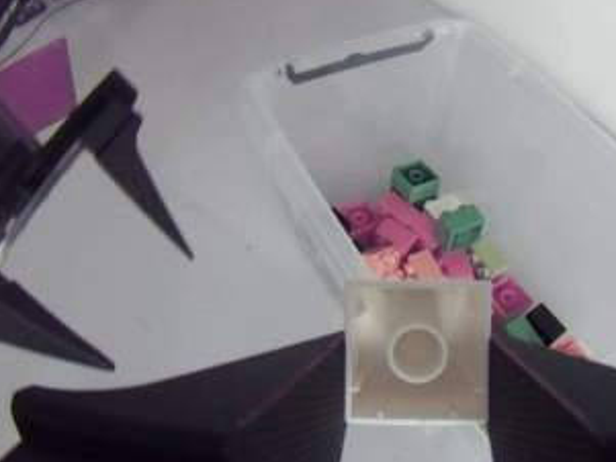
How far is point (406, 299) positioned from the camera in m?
0.10

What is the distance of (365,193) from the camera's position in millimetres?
420

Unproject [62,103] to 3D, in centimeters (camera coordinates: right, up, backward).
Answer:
(-35.4, 16.9, -57.2)

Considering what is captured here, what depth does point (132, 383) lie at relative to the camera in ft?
1.17

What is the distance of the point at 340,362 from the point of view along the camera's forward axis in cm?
9.8

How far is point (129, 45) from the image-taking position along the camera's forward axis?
2.129 feet

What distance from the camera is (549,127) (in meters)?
0.28

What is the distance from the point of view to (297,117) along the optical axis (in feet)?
1.08

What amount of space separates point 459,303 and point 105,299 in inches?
14.98

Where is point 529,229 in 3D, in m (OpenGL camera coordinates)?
(0.167, 0.000, -0.326)

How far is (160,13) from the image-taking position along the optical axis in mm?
703

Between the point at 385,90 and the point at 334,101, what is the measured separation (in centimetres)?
4.4

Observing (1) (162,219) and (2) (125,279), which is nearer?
(1) (162,219)

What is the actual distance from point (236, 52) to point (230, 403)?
24.39 inches

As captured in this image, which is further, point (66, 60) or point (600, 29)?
point (66, 60)

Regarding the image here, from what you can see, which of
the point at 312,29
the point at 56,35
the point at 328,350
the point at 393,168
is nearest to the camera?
the point at 328,350

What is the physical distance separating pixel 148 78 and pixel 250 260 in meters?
0.34
